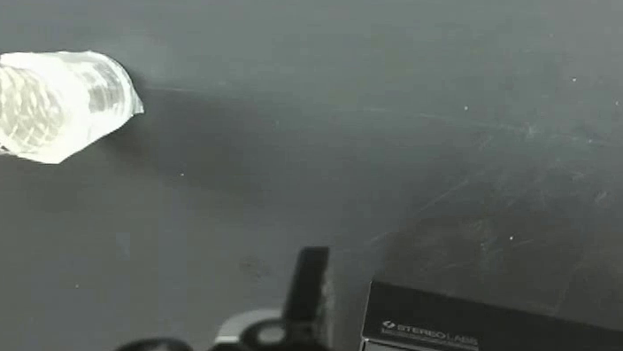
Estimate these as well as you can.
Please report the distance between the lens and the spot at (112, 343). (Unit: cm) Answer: 46.1 centimetres
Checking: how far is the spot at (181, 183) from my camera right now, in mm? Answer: 423 millimetres
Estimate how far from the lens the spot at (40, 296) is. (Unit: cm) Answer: 45.9 centimetres
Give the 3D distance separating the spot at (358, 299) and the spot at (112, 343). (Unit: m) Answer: 0.174 metres
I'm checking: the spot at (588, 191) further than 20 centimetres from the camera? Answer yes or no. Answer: yes
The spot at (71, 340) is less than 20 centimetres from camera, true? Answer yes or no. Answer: no
